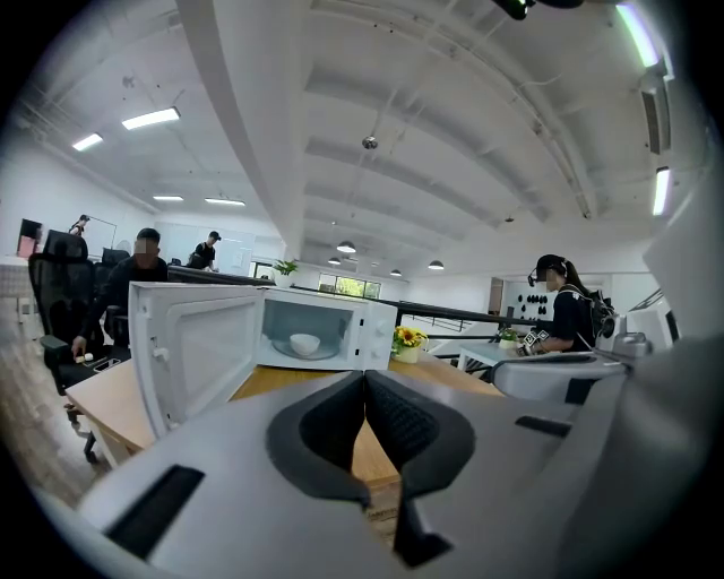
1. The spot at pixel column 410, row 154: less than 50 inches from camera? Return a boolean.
false
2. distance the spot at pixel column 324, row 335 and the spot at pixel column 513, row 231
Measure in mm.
5594 millimetres
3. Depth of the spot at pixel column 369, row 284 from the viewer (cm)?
651.8 centimetres
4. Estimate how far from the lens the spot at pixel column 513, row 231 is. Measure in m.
3.722 metres
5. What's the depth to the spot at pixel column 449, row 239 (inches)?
210.6 inches
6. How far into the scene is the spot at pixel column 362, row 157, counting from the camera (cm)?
281.8 centimetres
